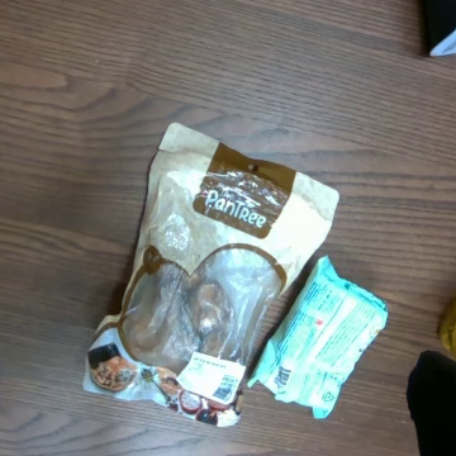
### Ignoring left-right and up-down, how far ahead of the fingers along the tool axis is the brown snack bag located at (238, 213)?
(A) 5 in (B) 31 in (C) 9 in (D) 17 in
C

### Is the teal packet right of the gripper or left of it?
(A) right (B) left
A

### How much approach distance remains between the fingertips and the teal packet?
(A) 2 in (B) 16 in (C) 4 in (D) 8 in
D

